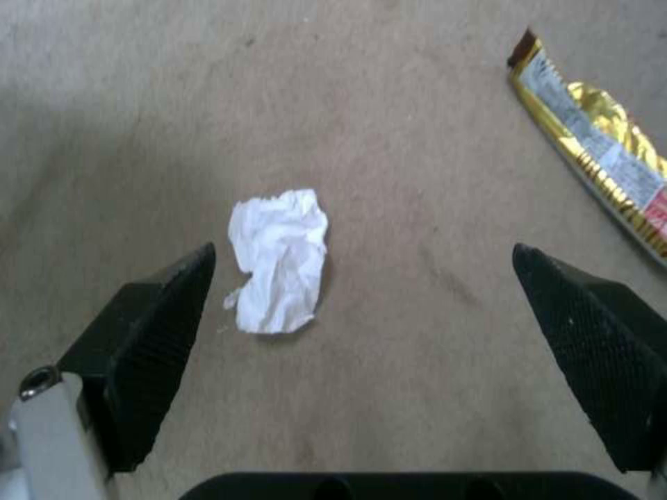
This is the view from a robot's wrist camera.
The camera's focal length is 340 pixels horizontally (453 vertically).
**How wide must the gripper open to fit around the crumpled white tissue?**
Approx. 0.077 m

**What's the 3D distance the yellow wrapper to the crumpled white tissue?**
Approx. 0.289 m

